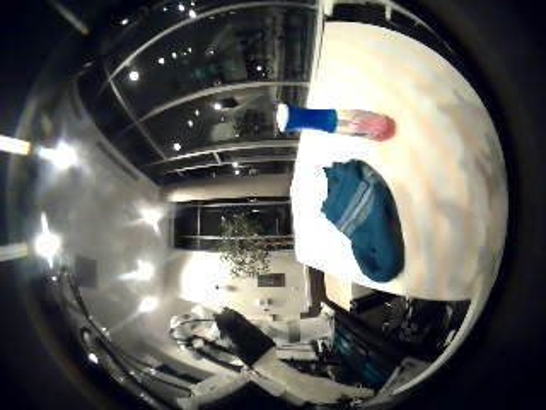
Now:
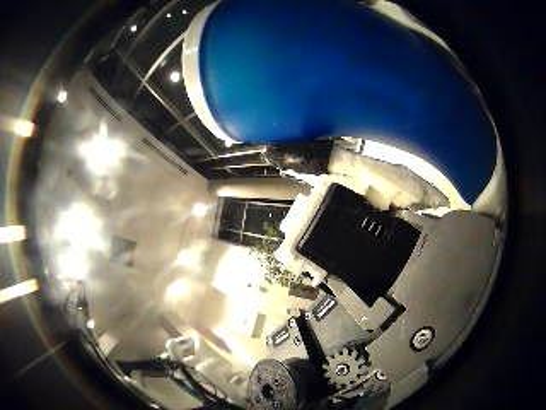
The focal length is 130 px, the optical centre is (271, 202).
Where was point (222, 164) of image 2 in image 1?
[172, 167]
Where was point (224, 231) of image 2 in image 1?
[179, 239]
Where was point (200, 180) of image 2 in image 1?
[151, 185]
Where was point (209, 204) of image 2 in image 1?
[161, 210]
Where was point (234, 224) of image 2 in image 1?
[189, 230]
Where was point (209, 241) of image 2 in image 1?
[166, 251]
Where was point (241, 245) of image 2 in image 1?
[199, 249]
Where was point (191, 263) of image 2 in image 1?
[154, 277]
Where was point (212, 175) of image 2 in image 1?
[162, 179]
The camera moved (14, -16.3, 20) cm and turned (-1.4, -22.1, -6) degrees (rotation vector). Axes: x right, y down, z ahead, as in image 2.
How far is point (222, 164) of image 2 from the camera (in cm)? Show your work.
In image 1: (172, 167)
Lens distortion: too large to triangulate
Depth by eye: about 342.4 cm
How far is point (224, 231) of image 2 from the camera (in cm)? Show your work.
In image 1: (179, 239)
Lens distortion: too large to triangulate
Depth by eye: about 412.4 cm
